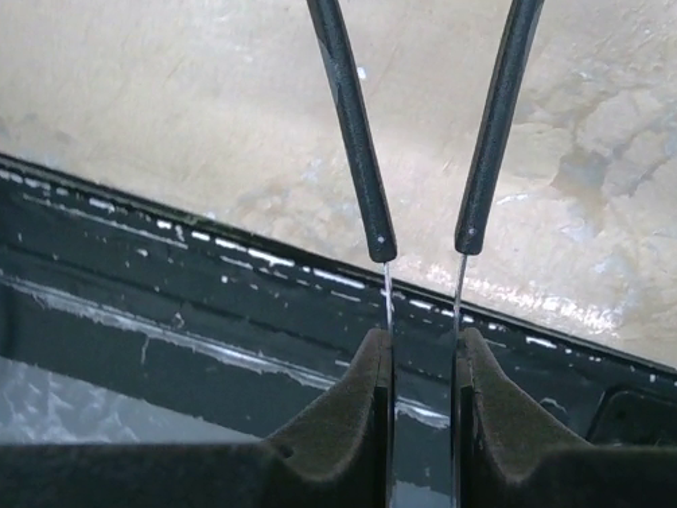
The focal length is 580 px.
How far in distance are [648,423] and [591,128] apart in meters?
0.169

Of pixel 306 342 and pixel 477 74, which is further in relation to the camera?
pixel 306 342

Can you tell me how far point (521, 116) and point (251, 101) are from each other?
0.450 feet

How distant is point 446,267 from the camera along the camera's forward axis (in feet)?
1.021

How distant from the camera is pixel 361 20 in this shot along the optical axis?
28.8 cm

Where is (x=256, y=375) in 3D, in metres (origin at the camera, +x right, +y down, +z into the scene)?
(-0.046, 0.069, 0.340)

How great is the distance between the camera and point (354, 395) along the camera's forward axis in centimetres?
9.8

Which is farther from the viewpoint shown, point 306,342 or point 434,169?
point 306,342

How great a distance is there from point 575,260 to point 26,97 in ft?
0.988

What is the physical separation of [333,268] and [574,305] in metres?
0.134

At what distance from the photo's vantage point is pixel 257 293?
333 mm

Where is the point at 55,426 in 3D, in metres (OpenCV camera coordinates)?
(-0.169, 0.105, 0.376)

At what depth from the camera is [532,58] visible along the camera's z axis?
0.275m

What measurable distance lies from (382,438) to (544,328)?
9.65 inches

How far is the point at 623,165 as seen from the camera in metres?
0.278

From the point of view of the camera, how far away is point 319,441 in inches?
3.11

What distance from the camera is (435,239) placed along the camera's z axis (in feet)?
1.011

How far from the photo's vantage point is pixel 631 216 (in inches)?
11.16

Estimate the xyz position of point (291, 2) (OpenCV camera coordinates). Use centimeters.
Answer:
(-2.2, -12.2, 29.3)

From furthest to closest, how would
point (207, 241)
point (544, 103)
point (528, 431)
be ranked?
point (207, 241) > point (544, 103) > point (528, 431)

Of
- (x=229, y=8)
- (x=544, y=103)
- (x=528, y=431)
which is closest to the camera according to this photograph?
(x=528, y=431)

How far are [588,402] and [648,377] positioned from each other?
0.036m
